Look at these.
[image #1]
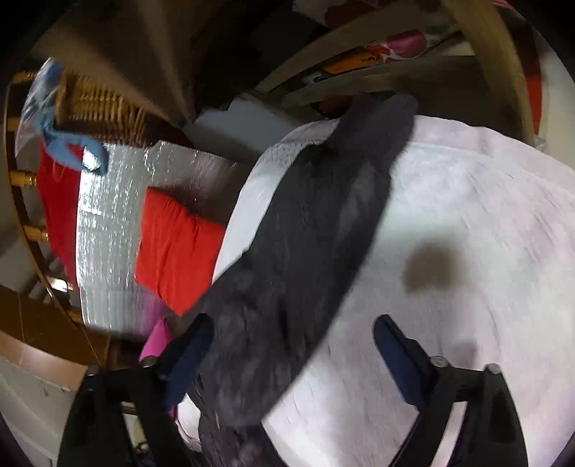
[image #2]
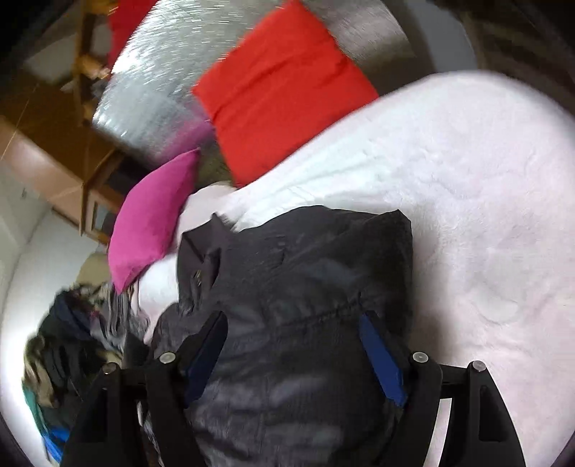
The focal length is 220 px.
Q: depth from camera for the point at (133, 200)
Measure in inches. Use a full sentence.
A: From the viewpoint of this photo, the point at (133, 200) is 19.5 in away.
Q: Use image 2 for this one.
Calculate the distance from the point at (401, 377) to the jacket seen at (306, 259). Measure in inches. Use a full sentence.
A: The vector from the point at (401, 377) to the jacket seen at (306, 259) has a length of 5.3 in.
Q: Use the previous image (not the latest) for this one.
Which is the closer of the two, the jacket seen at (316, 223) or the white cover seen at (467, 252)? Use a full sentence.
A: Between the jacket seen at (316, 223) and the white cover seen at (467, 252), the one closer to the camera is the white cover.
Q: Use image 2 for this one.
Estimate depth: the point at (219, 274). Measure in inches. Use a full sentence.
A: The camera is separated from the point at (219, 274) by 11.9 in.
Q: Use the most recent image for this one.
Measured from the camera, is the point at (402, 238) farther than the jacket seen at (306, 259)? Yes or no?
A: no
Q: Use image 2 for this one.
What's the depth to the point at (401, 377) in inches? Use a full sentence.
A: Relative to the camera, the point at (401, 377) sits at a depth of 2.5 in.
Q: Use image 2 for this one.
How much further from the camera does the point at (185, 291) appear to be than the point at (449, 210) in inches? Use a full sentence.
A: Compared with the point at (449, 210), the point at (185, 291) is farther from the lens by 9.0 in.
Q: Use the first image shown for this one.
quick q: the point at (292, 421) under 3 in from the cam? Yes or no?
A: no
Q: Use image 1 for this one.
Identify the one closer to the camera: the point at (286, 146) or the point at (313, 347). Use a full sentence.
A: When the point at (286, 146) and the point at (313, 347) are compared by distance to the camera, the closer is the point at (313, 347).
